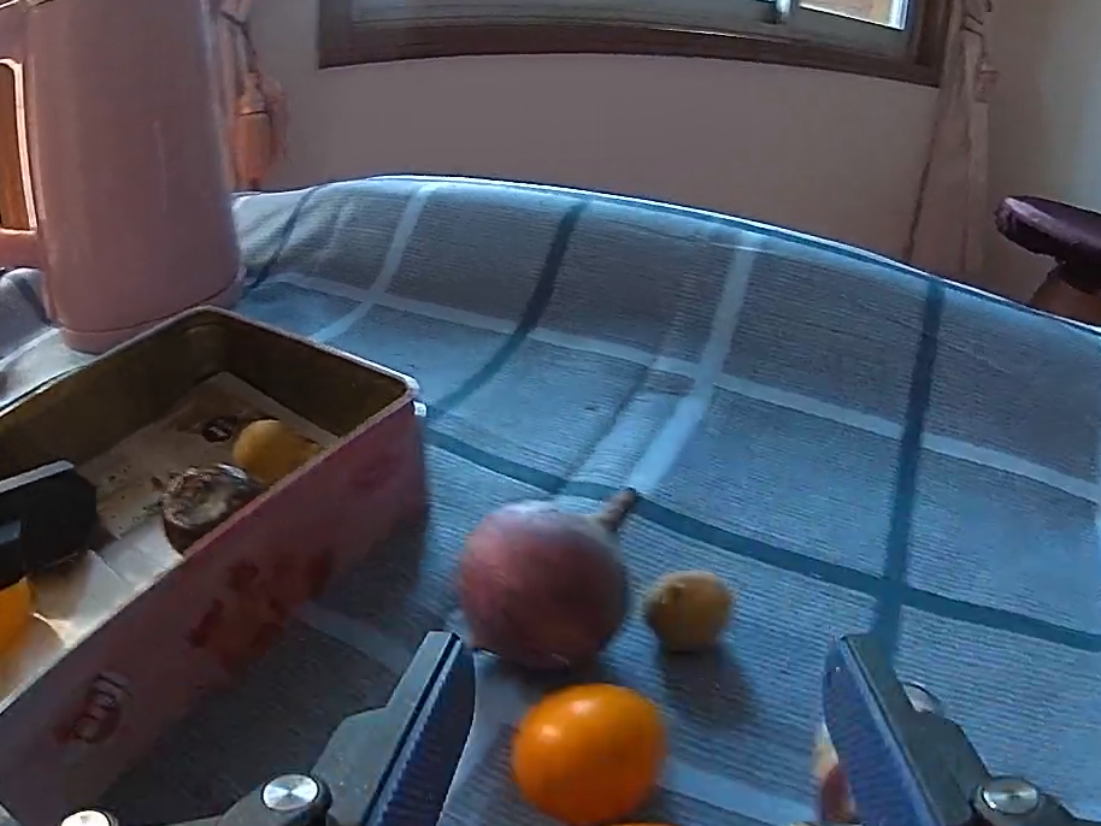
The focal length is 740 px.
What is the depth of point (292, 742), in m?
0.180
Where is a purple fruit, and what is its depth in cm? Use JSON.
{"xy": [542, 584], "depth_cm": 18.8}
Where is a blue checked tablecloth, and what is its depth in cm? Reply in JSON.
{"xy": [877, 397], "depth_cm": 34.7}
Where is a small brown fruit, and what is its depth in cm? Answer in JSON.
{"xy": [689, 608], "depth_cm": 21.8}
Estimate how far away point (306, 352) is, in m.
0.276
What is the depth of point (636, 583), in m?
0.248
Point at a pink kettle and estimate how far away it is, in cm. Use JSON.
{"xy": [95, 145], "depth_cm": 29.9}
